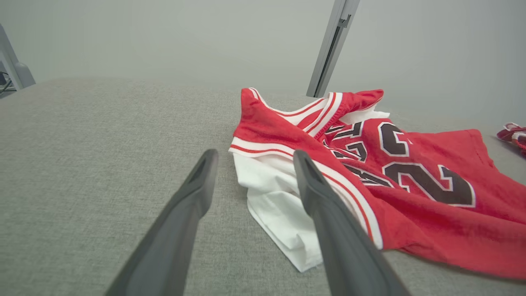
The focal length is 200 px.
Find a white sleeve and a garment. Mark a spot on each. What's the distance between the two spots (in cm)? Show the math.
White sleeve: pixel (265, 172), depth ≈ 16.9 cm
Garment: pixel (435, 204), depth ≈ 16.6 cm
Gap across the image ≈ 14.8 cm
Depth gap = 16.9 - 16.6 = 0.3 cm
Distance = √(gap across the image² + depth gap²) = √(14.8² + 0.3²) = 14.8 cm
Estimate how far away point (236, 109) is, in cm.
29.9
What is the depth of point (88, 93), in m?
0.296
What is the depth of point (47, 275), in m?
0.117
